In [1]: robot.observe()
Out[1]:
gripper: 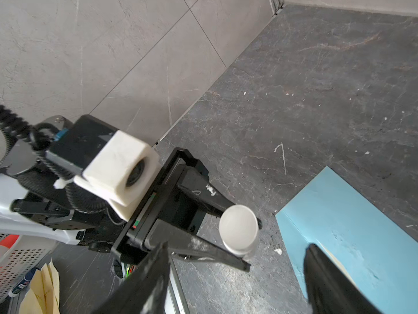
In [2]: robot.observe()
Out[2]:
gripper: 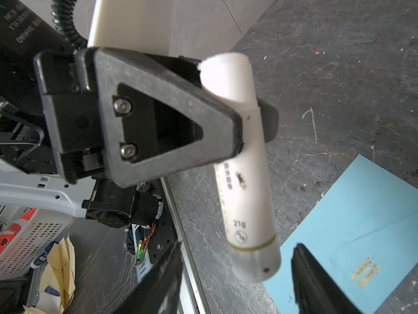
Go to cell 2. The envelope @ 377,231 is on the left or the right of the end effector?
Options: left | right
right
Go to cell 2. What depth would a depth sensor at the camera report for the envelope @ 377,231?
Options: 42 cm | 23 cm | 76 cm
23 cm
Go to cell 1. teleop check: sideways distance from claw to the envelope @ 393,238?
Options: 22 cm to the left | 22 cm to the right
22 cm to the right
